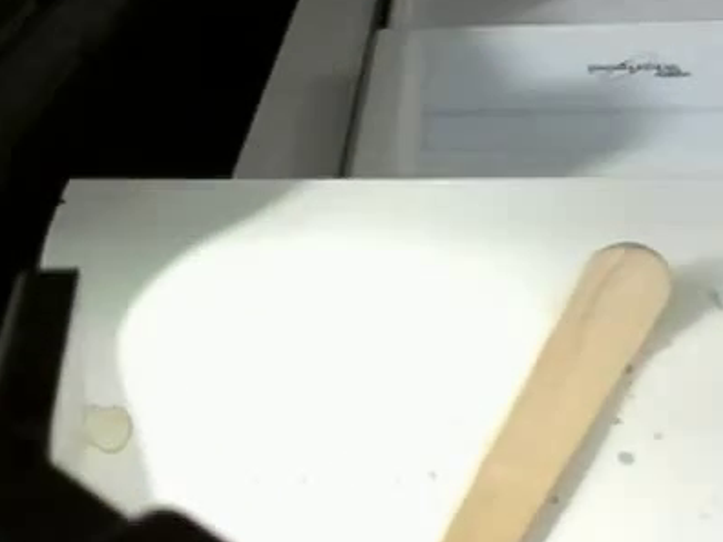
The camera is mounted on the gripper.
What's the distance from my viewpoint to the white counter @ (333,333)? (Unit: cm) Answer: around 27.1 centimeters
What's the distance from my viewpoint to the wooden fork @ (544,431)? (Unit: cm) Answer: around 27.3 centimeters
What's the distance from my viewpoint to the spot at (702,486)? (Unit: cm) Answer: around 27.9 centimeters
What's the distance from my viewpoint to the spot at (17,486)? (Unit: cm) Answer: around 11.0 centimeters
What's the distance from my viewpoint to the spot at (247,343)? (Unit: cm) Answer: around 27.3 centimeters
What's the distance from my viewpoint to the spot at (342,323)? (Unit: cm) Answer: around 27.0 centimeters
